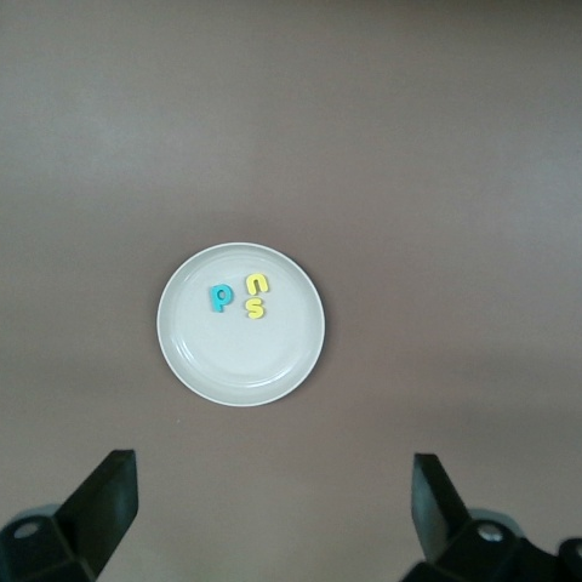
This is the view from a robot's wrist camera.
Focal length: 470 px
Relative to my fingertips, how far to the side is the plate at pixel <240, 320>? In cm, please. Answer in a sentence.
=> The side-to-side move that centers the gripper on the plate at pixel <240, 320> is 7.0 cm left.
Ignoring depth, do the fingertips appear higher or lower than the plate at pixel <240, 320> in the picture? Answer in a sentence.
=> The fingertips are lower in the picture.
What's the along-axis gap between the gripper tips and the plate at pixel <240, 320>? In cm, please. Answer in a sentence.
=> Ignoring sideways offset, the plate at pixel <240, 320> is ahead of the fingertips along the approach axis by 41.3 cm.
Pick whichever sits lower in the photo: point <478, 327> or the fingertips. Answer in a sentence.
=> In the photo, the fingertips appear lower than point <478, 327>.
